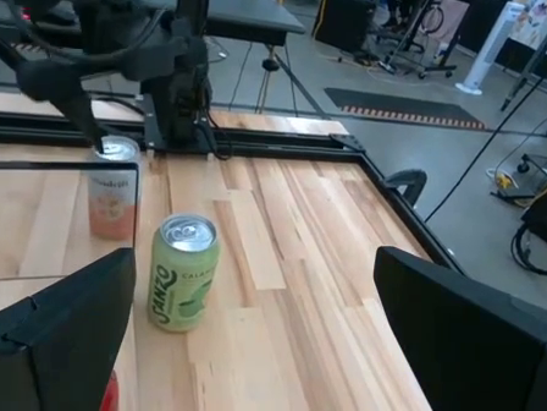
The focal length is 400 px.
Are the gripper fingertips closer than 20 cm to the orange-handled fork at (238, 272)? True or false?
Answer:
The camera can't see the orange-handled fork from here.
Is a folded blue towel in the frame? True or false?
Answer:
False
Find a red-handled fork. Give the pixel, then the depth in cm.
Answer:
I don't see the red-handled fork anywhere in the frame.
